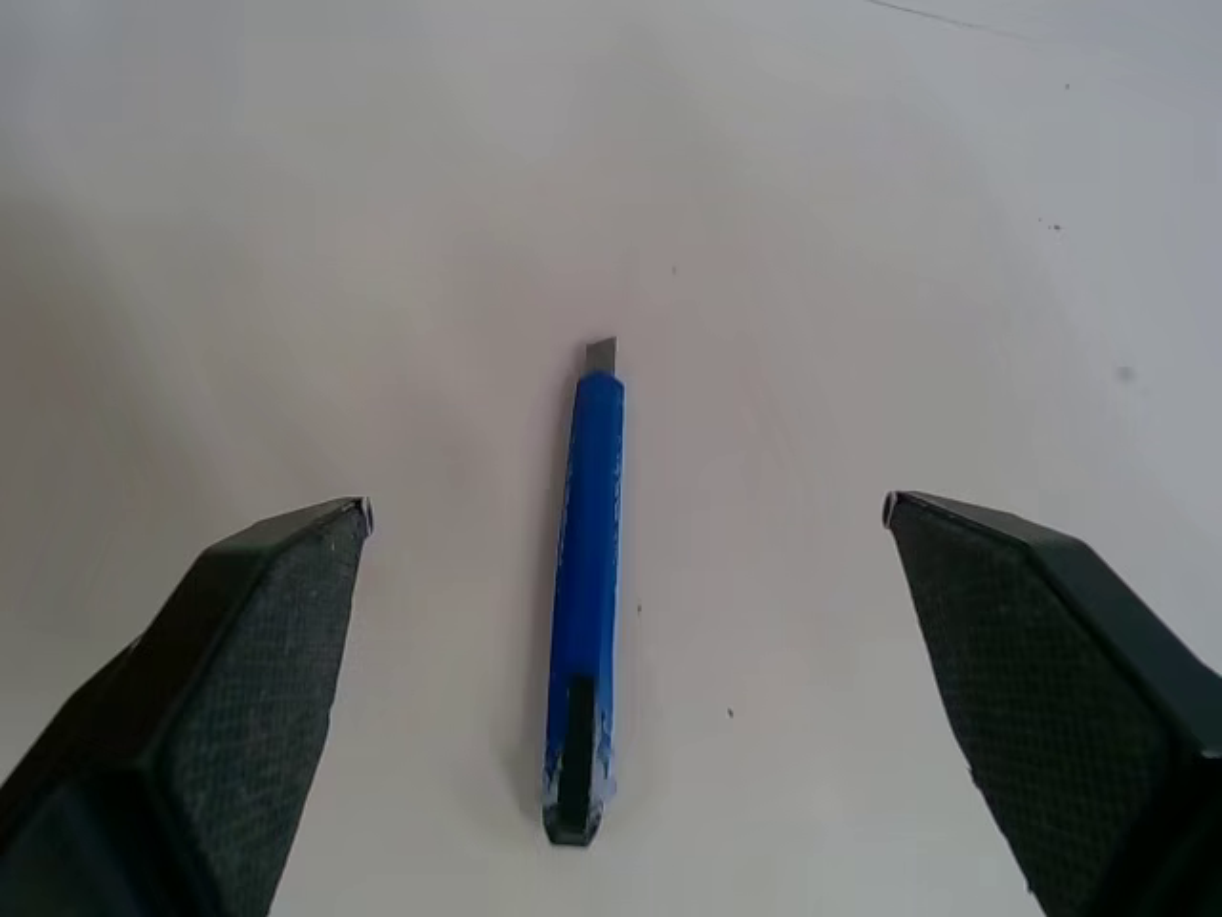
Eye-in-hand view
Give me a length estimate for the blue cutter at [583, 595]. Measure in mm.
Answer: 129 millimeters
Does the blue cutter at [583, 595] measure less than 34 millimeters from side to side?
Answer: Yes
